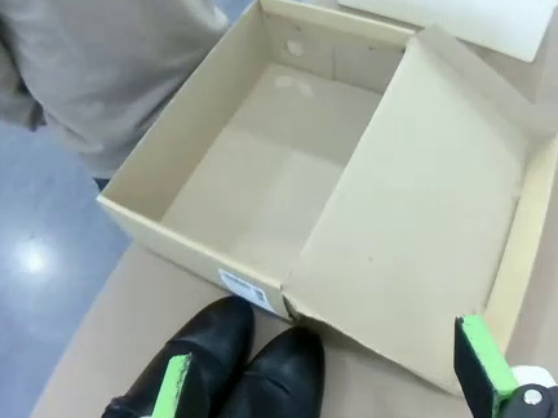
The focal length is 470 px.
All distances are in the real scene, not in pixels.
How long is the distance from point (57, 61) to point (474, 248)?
50.8cm

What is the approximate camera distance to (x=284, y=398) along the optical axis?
402 millimetres

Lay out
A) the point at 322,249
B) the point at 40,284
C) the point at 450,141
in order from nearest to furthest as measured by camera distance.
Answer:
the point at 322,249
the point at 450,141
the point at 40,284

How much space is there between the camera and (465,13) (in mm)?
601

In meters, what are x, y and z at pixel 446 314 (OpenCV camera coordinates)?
(0.164, 0.104, 0.431)

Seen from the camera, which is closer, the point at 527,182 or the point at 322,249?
the point at 322,249

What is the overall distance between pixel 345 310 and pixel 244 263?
6.31 inches

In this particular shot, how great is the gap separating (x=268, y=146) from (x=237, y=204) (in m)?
0.089

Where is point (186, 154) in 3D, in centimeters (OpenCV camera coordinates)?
(-11.1, -6.6, 55.1)

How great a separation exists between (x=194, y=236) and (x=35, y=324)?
124.3cm

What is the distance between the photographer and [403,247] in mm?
425

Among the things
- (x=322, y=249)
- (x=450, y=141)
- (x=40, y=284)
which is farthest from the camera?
(x=40, y=284)

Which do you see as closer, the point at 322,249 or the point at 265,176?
the point at 322,249

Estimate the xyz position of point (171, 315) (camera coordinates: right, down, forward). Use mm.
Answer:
(-120, 118, 499)

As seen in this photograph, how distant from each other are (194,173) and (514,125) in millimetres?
415

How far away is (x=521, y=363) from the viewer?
0.418 m

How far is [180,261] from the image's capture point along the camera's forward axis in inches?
19.48

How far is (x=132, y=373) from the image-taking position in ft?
1.546

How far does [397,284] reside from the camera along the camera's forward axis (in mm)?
414

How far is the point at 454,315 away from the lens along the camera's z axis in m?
0.435

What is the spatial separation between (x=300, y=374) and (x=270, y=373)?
0.028 meters

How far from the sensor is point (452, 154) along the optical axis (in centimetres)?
47.7
